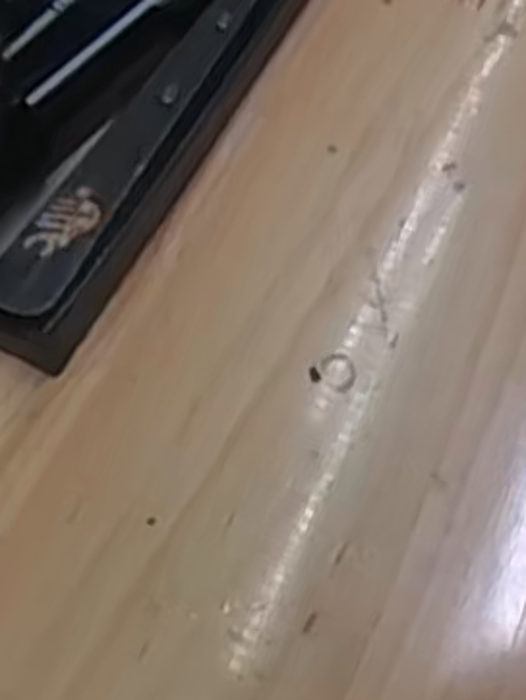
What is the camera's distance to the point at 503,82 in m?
0.219

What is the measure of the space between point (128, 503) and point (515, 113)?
0.109 m

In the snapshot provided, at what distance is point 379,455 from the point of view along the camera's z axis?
183mm

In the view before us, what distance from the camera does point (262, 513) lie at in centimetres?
17.9

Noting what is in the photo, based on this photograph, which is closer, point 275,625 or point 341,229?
point 275,625

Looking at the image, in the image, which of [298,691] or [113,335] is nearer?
[298,691]

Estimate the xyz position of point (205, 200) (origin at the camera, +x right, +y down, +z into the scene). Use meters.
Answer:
(-0.011, -0.029, 0.206)

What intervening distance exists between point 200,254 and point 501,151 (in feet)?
0.206

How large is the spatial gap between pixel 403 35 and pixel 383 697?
132 mm

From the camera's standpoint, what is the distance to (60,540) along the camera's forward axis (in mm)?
177

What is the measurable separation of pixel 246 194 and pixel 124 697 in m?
0.095

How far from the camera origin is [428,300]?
196 millimetres

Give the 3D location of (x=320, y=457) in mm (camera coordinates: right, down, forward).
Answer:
(10, 18, 183)

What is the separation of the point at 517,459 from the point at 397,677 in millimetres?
42

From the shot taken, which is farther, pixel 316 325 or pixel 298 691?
pixel 316 325

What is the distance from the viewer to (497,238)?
202 millimetres

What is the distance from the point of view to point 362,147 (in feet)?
0.692

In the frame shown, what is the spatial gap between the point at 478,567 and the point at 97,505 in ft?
0.208

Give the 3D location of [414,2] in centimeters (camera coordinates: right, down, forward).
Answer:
(3.2, -7.3, 22.8)

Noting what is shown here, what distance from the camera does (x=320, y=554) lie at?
0.175 meters

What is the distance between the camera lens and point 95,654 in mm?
170
